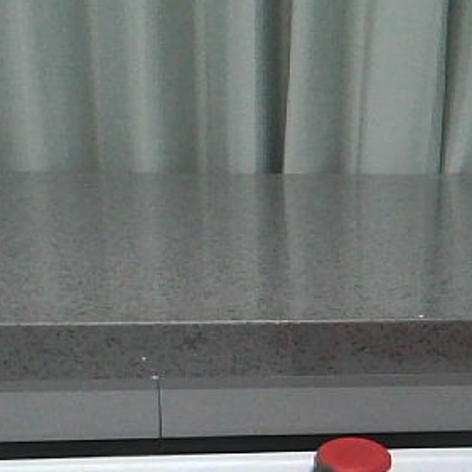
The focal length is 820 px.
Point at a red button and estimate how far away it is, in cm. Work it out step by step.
Location: (358, 459)
Edge pixels: (317, 451), (390, 466)
Size in pixels = sqrt((390 - 317)^2 + (466 - 451)^2) = 75 px
Actual size ≈ 3.7 cm
Distance from the camera = focal length * actual size / size in pixels = 820 * 3.7 / 75 = 40.5 cm
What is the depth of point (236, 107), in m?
1.048
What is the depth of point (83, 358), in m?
0.547
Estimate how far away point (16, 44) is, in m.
0.994
